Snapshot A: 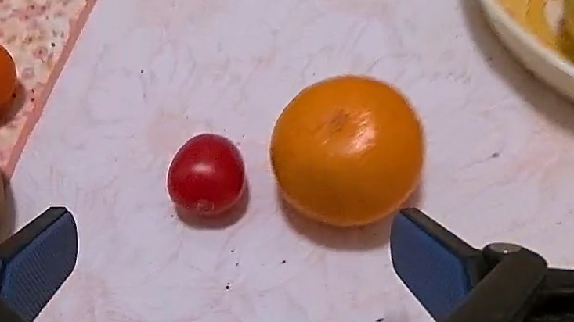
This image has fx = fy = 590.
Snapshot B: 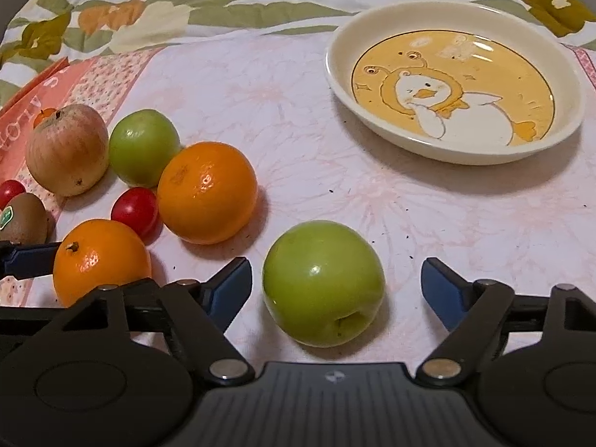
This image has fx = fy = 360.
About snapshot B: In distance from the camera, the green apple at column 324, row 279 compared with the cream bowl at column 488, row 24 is closer.
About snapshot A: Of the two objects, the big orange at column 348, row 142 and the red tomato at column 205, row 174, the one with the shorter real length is the red tomato.
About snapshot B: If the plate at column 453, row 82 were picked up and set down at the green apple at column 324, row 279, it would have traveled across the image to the left.
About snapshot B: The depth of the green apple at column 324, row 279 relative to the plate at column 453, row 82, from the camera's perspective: closer.
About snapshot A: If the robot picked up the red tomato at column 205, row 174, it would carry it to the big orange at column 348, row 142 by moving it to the right in the frame.
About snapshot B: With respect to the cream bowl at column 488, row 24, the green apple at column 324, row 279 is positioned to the left in the frame.
